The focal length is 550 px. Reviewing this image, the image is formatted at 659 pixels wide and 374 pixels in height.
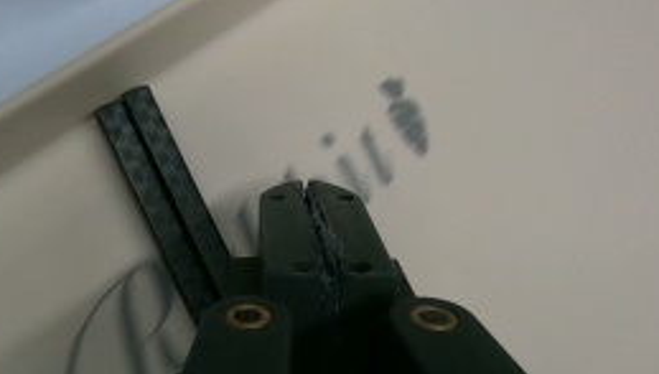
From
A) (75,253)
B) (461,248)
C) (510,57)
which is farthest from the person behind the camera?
(510,57)

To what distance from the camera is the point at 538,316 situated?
13.2cm

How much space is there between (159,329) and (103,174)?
3.4 centimetres

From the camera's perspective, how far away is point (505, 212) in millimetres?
139

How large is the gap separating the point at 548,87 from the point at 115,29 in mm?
114

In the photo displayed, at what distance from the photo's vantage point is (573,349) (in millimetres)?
132

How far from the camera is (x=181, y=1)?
0.118 meters

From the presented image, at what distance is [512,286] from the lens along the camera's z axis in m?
0.133

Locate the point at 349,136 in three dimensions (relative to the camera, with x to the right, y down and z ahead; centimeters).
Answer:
(0.4, -1.2, 13.2)

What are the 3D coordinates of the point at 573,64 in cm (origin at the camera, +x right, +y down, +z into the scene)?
(6.7, -3.4, 16.4)

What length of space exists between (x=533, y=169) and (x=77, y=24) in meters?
0.116

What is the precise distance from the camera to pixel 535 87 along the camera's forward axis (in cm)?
15.6

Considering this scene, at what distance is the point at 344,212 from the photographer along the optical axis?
0.304 ft

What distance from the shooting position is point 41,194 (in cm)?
10.4

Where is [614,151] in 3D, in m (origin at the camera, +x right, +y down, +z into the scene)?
(0.075, -0.009, 0.157)

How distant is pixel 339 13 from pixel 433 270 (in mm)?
68

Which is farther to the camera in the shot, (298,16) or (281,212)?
(298,16)

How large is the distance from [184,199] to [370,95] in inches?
2.11

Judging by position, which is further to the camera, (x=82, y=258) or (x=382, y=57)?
(x=382, y=57)

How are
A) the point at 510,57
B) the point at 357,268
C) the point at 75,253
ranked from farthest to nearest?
the point at 510,57 > the point at 75,253 > the point at 357,268

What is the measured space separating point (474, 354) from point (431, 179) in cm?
7.3

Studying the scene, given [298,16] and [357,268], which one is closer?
[357,268]

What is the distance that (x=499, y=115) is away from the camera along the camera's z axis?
14.9 centimetres
